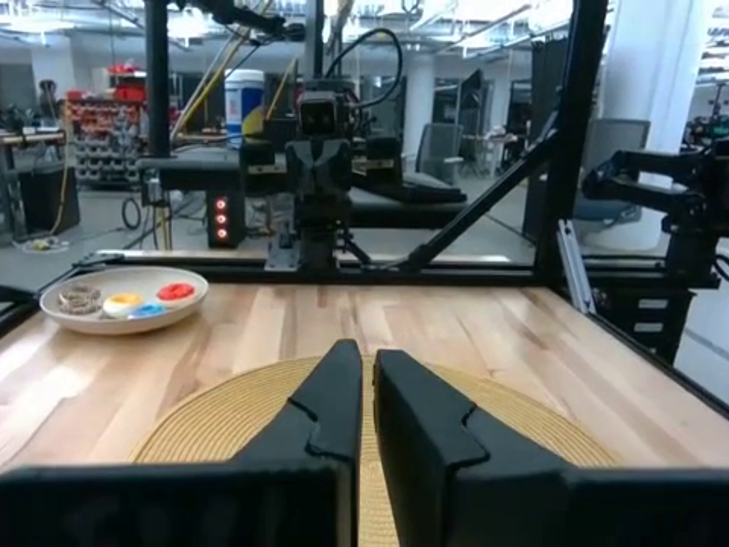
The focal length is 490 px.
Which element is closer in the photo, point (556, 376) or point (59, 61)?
point (556, 376)

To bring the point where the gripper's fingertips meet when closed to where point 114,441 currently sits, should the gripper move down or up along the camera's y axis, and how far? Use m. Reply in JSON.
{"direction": "down", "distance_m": 0.089}

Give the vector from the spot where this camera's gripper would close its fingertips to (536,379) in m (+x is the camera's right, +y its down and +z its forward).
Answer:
(0.138, 0.066, 0.302)

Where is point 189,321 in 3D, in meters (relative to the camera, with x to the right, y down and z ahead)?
(-0.169, 0.046, 0.462)

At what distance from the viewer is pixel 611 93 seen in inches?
120.12

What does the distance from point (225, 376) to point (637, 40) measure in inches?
131.19

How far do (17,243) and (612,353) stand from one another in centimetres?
333.4

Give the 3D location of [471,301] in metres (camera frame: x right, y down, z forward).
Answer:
(0.117, 0.031, 0.556)

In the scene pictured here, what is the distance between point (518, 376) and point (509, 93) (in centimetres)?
387.6

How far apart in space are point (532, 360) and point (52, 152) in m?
3.95

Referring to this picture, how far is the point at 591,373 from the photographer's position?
0.43 metres

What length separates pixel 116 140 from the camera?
143.45 inches

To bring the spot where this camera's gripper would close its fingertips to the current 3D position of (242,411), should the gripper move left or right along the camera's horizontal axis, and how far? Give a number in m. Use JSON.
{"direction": "left", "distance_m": 0.089}

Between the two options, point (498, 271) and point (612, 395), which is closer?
point (612, 395)

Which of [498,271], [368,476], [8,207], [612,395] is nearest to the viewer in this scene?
[368,476]

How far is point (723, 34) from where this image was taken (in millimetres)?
3545

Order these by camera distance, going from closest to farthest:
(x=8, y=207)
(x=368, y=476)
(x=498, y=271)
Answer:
(x=368, y=476) < (x=498, y=271) < (x=8, y=207)

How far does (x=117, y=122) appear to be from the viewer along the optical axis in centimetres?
360.9

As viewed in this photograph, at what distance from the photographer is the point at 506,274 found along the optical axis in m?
0.65

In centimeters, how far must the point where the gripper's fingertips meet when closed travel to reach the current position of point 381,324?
37.2

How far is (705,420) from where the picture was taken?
0.38m

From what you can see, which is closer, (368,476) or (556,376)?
(368,476)

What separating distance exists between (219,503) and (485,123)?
4.07 metres

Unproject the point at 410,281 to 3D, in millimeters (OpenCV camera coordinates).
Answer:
(57, 11, 627)

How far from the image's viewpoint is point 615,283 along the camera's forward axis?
715 millimetres

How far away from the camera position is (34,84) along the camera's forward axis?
11.811ft

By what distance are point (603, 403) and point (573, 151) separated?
44.4 centimetres
